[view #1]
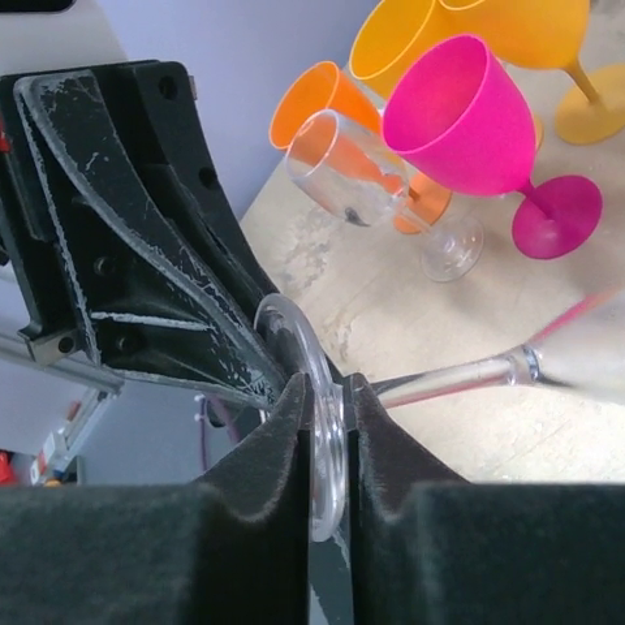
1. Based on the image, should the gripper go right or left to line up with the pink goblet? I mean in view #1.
Right.
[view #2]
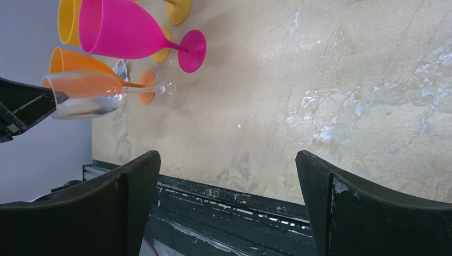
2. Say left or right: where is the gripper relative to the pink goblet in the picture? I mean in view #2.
Right.
